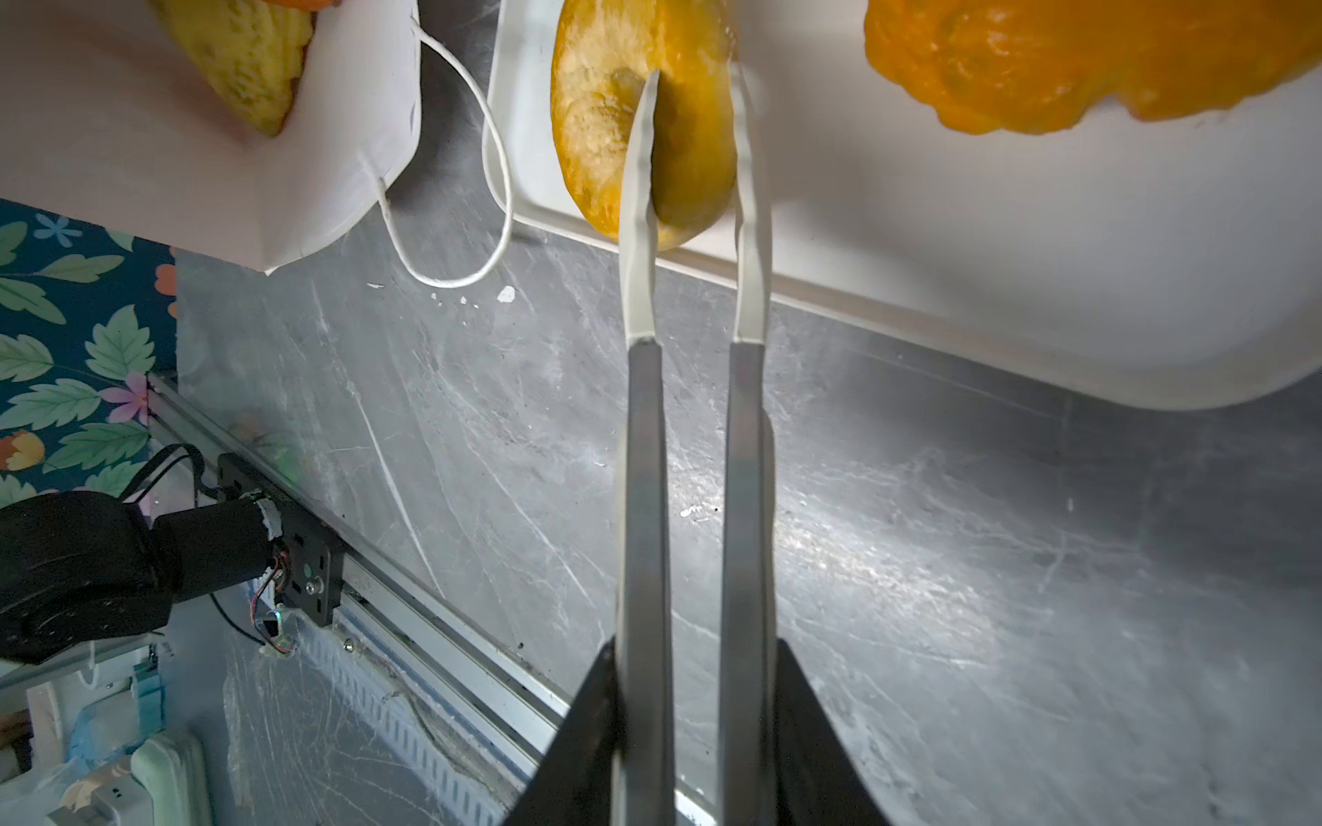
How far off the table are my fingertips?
Approximately 101 millimeters.

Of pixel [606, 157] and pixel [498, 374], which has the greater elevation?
Pixel [606, 157].

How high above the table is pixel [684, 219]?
Approximately 51 millimeters.

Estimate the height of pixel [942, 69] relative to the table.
Approximately 40 millimeters.

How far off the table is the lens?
Approximately 180 millimeters.

